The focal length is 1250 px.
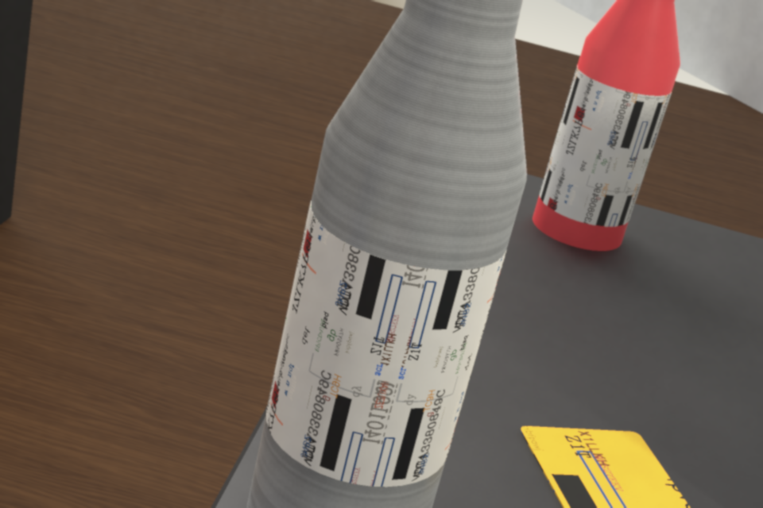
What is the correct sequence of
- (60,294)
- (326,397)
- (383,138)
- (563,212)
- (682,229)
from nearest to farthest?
1. (383,138)
2. (326,397)
3. (563,212)
4. (682,229)
5. (60,294)

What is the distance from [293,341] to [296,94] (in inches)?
133.33

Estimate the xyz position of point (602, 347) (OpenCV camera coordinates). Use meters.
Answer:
(0.104, 0.044, 0.587)

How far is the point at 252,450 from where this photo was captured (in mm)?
452

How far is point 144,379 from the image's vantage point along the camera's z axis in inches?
85.61

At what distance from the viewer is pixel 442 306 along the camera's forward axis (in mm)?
356

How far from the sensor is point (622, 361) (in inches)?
22.78

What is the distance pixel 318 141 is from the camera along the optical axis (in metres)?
3.406

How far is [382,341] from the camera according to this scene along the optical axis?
358 mm

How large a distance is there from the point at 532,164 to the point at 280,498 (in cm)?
327.6

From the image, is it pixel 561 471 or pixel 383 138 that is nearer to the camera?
pixel 383 138

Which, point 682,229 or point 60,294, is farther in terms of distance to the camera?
point 60,294

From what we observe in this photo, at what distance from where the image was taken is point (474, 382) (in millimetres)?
532

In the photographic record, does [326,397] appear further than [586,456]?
No

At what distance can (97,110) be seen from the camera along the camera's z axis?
3259mm

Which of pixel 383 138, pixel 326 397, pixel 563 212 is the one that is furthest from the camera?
pixel 563 212

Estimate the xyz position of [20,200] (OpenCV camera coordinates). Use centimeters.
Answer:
(-77.6, -11.5, 269.3)

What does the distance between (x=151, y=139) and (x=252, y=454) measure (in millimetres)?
2789

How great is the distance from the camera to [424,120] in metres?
0.337

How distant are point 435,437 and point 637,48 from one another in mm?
329

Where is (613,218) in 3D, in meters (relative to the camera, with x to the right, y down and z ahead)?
(0.127, -0.019, 0.685)

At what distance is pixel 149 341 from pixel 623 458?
186.4 centimetres

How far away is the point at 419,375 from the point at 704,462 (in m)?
0.198
